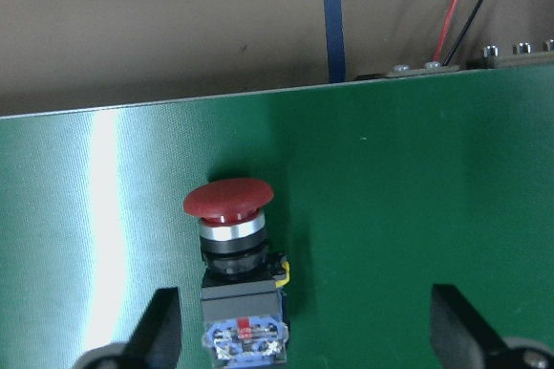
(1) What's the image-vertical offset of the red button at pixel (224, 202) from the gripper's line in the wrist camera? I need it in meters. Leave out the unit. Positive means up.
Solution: 0.029
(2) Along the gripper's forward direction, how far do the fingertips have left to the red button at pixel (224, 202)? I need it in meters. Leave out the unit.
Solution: 0.026
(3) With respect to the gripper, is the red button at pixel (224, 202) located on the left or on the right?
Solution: left
